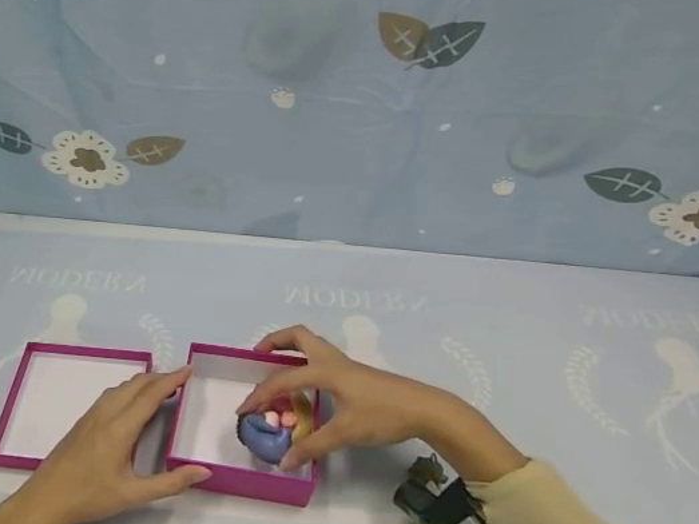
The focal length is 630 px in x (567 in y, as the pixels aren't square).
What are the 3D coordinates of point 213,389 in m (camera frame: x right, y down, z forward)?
(-0.128, 0.135, 0.601)

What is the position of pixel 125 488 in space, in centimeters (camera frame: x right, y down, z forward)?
(-16.2, 18.5, 45.7)

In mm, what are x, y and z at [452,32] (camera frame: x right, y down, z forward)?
(83, -209, 541)

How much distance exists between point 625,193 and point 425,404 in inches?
14.36

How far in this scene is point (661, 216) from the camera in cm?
73.9

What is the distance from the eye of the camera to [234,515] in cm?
53.1

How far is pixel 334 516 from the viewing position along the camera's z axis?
0.550 meters

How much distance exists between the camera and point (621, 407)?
2.240ft

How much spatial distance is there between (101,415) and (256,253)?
305 millimetres

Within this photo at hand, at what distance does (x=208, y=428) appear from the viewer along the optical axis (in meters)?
0.573

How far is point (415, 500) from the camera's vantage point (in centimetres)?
50.9

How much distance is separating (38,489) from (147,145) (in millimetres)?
369

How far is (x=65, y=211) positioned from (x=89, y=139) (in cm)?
12.6

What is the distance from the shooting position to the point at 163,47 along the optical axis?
20.68 inches

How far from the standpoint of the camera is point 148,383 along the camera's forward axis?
507 millimetres

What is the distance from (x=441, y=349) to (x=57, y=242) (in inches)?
17.10

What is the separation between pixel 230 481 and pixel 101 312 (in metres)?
0.241

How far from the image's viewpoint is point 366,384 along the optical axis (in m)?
0.499
